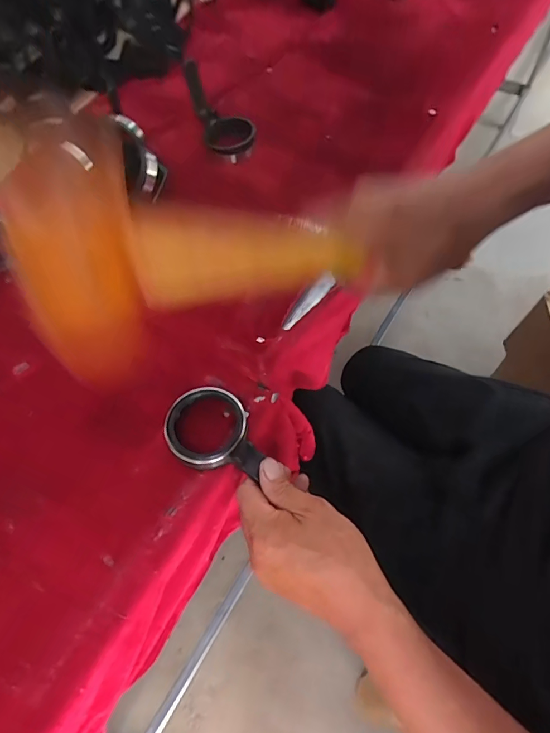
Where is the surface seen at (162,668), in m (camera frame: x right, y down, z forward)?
(-0.230, 0.617, 0.879)

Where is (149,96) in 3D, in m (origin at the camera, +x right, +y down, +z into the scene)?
(-0.202, -0.434, 0.692)

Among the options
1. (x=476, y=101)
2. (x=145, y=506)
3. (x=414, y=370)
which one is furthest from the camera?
(x=476, y=101)

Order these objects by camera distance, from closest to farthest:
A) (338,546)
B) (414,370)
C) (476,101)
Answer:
1. (338,546)
2. (414,370)
3. (476,101)

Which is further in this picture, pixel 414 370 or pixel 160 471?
pixel 414 370

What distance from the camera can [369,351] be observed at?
29.76 inches

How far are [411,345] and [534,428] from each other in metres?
0.760

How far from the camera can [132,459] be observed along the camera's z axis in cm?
38.3

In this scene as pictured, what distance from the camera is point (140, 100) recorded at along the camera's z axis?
698mm

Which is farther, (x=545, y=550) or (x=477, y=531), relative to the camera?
(x=477, y=531)

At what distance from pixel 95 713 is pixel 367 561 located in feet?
0.838

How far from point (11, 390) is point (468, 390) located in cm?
54.5

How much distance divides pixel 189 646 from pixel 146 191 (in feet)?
2.914

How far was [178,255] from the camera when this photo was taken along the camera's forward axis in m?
0.276

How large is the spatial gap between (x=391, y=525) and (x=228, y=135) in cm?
56.0

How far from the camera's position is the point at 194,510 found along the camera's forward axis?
368 mm

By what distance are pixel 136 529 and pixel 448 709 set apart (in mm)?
254

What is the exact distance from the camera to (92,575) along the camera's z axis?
0.337m

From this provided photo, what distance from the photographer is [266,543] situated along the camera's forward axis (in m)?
0.333

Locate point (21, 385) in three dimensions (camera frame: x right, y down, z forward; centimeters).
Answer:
(-25.0, 1.9, 42.4)

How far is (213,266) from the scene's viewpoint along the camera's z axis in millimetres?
288

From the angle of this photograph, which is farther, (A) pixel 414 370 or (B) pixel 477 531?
(A) pixel 414 370

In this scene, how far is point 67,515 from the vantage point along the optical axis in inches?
14.17
